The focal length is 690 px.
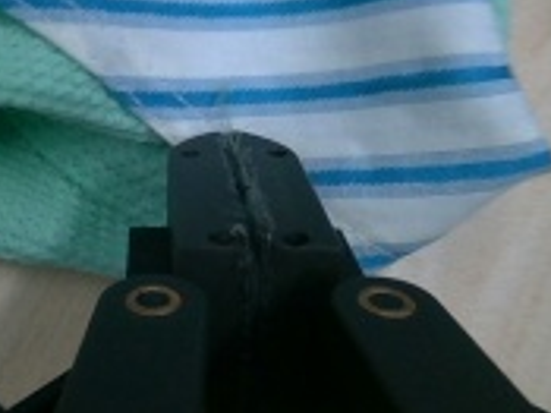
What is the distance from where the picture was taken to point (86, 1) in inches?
4.52

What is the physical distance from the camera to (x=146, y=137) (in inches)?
3.81

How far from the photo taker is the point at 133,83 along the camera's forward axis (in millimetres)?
96

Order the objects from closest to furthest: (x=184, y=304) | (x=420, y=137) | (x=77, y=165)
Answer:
(x=184, y=304) → (x=77, y=165) → (x=420, y=137)

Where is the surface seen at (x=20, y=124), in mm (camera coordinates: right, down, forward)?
(-37, -12, 94)

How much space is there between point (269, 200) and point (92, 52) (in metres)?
0.036

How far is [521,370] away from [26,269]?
9.0cm

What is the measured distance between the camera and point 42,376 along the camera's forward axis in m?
0.109

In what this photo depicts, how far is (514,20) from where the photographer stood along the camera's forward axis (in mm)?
149

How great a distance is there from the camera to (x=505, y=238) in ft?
0.454

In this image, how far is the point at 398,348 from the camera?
6.8cm

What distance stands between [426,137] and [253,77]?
1.24 inches

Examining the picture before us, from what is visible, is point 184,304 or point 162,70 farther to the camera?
point 162,70

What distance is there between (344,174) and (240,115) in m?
0.018

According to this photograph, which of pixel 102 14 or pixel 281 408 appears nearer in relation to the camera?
pixel 281 408

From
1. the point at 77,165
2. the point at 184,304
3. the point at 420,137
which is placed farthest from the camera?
the point at 420,137

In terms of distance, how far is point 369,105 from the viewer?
10.4 cm

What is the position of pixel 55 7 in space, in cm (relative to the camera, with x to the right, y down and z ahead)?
(-3.8, -3.4, 11.3)

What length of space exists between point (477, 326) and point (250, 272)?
0.068m

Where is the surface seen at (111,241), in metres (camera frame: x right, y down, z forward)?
(-0.023, 0.005, 0.096)

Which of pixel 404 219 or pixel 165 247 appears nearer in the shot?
pixel 165 247

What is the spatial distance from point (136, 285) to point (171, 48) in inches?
1.68

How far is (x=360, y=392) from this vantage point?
6.7 centimetres
